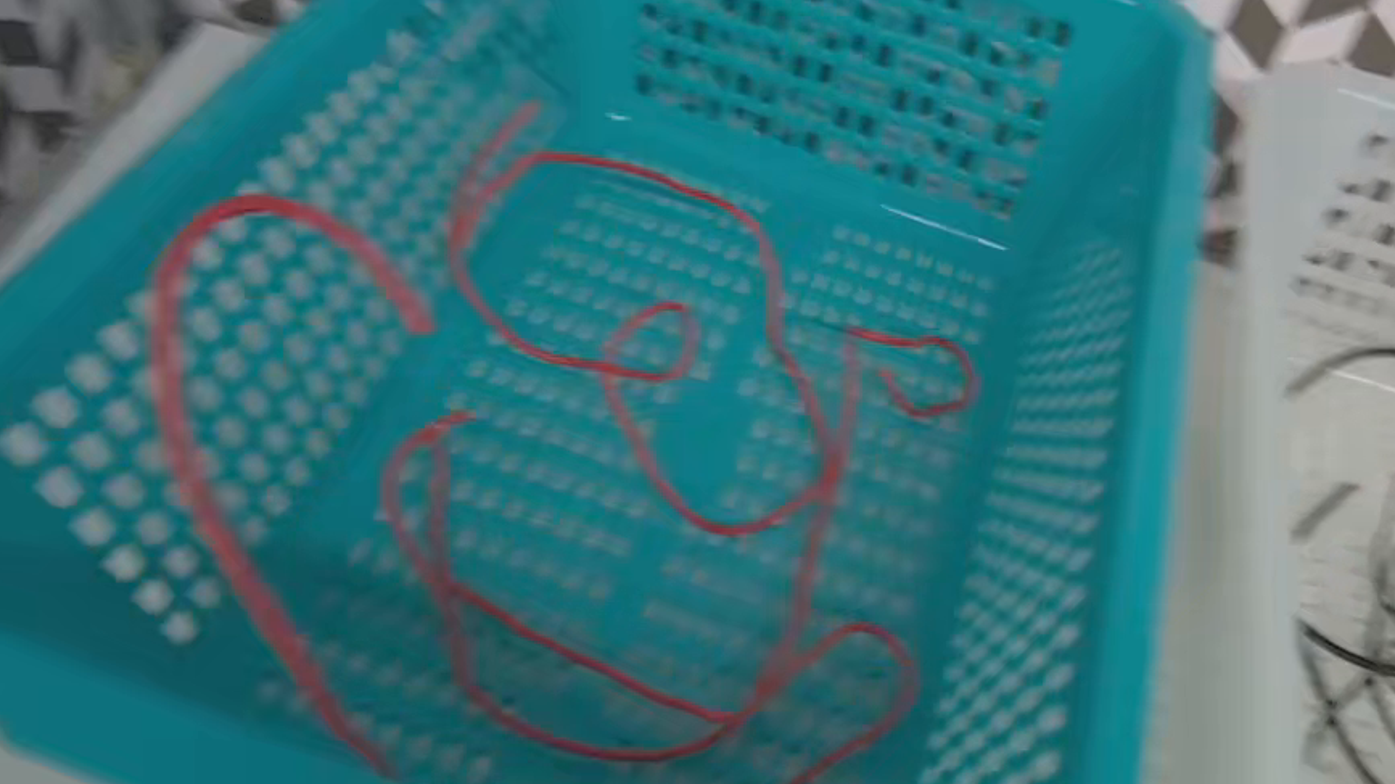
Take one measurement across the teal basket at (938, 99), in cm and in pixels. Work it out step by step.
Physical size ≈ 27.3 cm
Edge pixels: (102, 198), (1158, 582)
Apparent size = √((1158 − 102)² + (582 − 198)²) = 1124 px
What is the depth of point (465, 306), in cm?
40.5
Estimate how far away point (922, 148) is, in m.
0.46
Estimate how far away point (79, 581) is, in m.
0.28
